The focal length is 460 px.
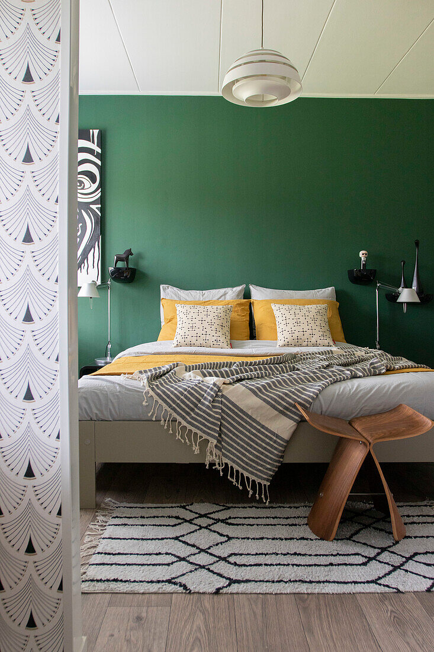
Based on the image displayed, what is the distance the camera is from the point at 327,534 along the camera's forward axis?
1.84m

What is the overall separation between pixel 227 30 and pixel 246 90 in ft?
3.72

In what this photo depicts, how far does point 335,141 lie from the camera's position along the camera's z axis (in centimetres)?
429

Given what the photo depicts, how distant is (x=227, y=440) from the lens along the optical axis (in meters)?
2.12

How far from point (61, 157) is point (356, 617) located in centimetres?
157

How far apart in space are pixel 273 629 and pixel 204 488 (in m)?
1.02

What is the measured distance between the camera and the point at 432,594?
153 cm

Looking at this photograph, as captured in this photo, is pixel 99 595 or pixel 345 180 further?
pixel 345 180

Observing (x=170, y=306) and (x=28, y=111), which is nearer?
(x=28, y=111)

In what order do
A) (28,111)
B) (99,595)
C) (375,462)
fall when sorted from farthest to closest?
(375,462)
(99,595)
(28,111)

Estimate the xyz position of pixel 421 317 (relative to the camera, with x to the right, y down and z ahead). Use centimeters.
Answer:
(195, -8, 436)

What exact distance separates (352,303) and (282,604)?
3.25m

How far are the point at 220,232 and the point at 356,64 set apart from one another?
1750mm

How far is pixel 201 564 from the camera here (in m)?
1.69

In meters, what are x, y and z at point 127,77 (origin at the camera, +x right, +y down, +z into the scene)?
(-0.77, -2.13, 3.93)

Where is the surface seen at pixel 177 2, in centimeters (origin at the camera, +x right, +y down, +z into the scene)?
(-25, -206, 291)

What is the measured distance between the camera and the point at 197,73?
3.85 metres

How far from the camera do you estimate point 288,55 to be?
3506mm

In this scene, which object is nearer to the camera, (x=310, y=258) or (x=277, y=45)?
(x=277, y=45)

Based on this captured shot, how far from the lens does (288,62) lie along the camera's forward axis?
235 centimetres

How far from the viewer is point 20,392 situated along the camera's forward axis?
3.73 ft

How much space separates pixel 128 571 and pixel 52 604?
54 centimetres

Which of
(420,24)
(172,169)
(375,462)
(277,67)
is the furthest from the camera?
(172,169)
